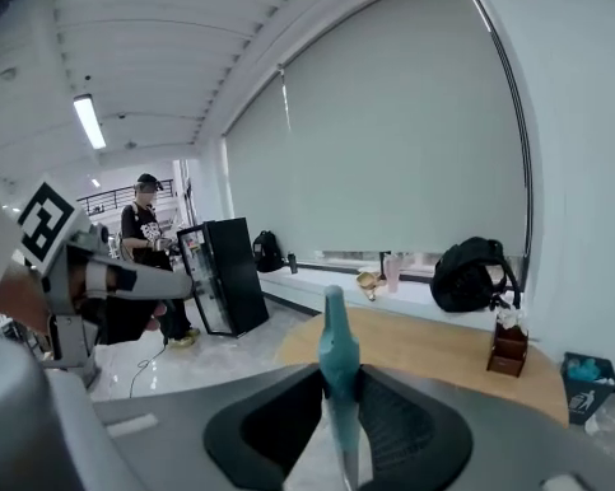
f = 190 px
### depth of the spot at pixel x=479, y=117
676 mm

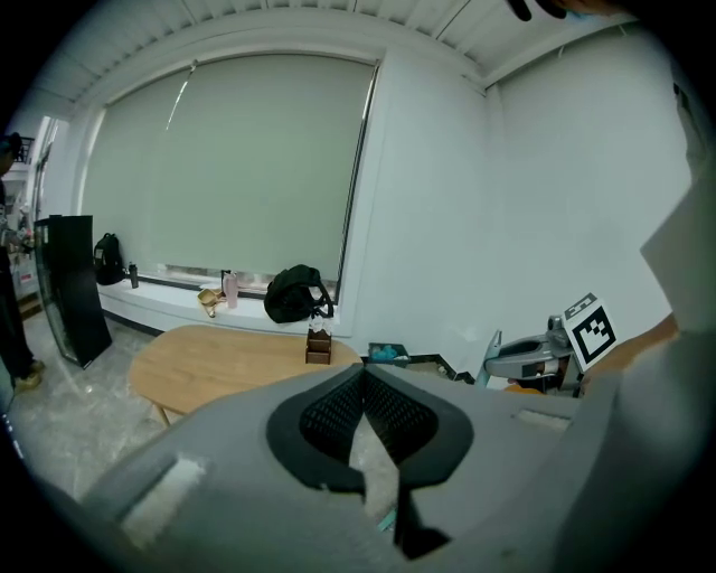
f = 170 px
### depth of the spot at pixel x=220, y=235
1012 mm

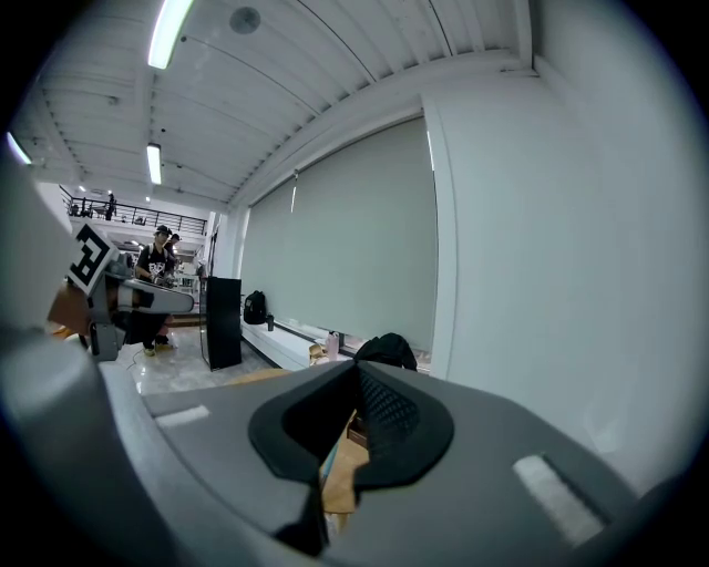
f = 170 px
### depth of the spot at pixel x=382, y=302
1225 mm

